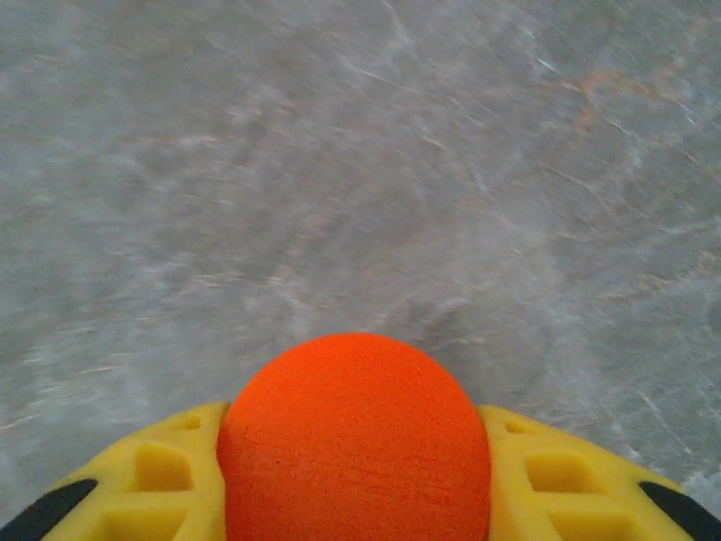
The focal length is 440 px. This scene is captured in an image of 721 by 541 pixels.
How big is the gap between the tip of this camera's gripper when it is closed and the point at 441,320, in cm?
8.8

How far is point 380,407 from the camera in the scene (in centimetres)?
7.8

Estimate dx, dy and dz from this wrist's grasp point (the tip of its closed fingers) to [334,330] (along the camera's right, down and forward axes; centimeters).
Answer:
(-1.3, -0.9, 8.7)

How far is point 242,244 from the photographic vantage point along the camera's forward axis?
0.191 m

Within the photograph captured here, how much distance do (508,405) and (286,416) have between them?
0.380 ft

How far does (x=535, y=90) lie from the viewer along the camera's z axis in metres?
0.184

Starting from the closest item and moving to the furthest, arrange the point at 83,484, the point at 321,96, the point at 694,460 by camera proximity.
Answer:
the point at 83,484, the point at 694,460, the point at 321,96

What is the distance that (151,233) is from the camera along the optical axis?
0.197 metres

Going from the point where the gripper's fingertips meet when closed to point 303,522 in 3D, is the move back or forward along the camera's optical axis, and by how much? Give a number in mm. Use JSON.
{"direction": "back", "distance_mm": 24}

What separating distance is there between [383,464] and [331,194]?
0.134 m

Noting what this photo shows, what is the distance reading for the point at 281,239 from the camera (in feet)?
0.619

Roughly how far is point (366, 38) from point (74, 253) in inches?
6.52

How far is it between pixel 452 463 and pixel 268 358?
0.402 ft

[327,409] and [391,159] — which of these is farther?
[391,159]

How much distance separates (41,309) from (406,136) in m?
0.182

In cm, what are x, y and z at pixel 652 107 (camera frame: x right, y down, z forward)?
(11.7, -6.4, 17.7)

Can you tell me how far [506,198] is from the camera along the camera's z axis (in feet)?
0.587

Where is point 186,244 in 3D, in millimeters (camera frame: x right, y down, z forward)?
(-79, -10, 194)

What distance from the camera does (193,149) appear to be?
201 mm

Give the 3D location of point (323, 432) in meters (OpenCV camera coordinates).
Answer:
(-0.007, 0.028, 0.075)

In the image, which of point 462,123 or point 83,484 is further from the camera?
point 462,123

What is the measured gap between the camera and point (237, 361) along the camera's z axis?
0.183 meters

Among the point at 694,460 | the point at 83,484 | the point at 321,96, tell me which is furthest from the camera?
the point at 321,96

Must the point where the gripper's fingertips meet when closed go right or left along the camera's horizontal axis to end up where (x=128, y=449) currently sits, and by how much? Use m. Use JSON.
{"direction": "left", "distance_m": 0.038}

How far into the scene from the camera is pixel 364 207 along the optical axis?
186 millimetres

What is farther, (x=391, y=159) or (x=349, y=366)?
(x=391, y=159)

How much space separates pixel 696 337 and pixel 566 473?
0.440 feet
